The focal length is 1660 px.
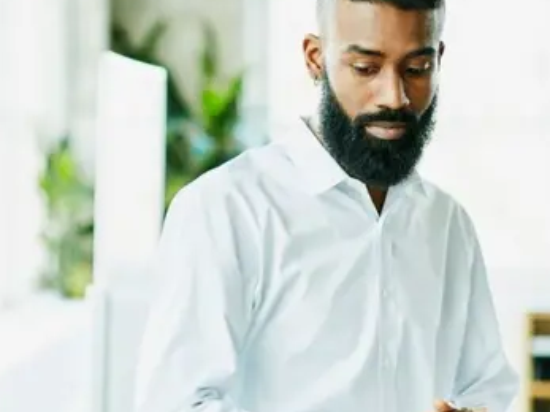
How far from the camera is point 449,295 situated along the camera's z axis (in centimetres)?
241

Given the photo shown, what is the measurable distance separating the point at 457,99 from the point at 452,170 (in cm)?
31

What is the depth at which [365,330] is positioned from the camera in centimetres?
235

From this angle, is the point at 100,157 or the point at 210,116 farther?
the point at 210,116

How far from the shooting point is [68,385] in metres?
5.50

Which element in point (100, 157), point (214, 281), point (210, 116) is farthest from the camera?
point (210, 116)

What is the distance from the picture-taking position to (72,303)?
247 inches

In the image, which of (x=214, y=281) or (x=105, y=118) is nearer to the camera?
(x=214, y=281)

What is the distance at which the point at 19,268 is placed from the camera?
6212mm

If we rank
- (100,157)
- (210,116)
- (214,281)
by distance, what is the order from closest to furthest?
(214,281)
(100,157)
(210,116)

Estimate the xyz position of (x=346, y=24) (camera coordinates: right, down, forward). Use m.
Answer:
(0.09, -0.24, 2.22)

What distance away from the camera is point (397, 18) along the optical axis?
88.2 inches

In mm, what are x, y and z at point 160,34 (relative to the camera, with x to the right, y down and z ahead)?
(-482, -727, 7014)

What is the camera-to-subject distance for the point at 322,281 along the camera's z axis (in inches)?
91.5

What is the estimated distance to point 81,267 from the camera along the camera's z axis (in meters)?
6.22

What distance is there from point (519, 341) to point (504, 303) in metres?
0.42

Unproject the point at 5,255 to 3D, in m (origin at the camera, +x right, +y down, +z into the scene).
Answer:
(-0.98, 0.18, 6.02)

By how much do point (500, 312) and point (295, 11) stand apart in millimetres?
1541

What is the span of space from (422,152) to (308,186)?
17 centimetres

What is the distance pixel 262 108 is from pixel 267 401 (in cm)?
387

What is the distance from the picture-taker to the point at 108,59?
324 centimetres

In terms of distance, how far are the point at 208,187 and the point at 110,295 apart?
88 cm
